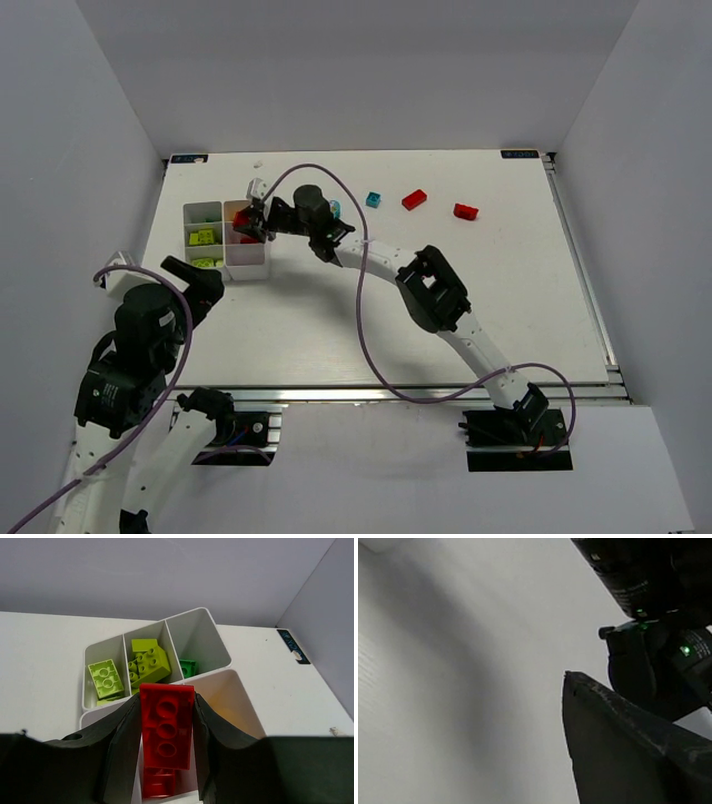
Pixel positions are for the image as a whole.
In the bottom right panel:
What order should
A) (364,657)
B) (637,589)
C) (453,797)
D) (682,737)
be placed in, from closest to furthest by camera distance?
1. (682,737)
2. (637,589)
3. (364,657)
4. (453,797)

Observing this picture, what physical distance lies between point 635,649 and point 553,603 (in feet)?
0.844

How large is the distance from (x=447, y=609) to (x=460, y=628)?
2.5 centimetres

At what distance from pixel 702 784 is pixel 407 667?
40.7 cm

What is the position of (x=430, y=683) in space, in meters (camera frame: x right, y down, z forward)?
(-0.102, 0.012, 0.474)

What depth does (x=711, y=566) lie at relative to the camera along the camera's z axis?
323mm

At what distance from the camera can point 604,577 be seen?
1.189 ft

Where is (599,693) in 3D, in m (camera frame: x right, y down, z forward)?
(0.015, 0.005, 0.126)

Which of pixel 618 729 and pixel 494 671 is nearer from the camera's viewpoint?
pixel 618 729

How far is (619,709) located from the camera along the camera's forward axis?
116 millimetres

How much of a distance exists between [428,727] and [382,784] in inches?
2.73

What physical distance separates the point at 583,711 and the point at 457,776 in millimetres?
382

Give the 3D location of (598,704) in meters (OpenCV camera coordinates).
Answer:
(0.014, 0.008, 0.120)

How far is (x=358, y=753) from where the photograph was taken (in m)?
0.417

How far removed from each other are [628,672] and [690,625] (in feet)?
0.169

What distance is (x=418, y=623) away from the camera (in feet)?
1.529

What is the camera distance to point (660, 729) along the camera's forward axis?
0.342 feet

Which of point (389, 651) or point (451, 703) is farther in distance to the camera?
point (451, 703)

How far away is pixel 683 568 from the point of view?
1.101ft

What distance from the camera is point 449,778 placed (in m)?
0.485

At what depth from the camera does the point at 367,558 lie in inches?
16.85

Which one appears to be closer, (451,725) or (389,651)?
(389,651)

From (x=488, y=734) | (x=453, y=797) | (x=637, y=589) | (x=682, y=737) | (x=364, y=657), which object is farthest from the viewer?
(x=488, y=734)
